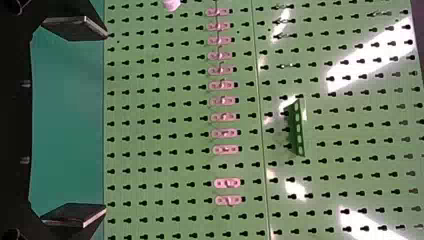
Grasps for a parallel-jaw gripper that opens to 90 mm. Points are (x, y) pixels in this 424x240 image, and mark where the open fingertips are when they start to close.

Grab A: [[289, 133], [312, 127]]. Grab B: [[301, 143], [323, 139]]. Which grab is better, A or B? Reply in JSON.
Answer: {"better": "A", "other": "finger_hits_object"}

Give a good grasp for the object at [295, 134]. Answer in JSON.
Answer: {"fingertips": [[289, 129], [312, 127]]}

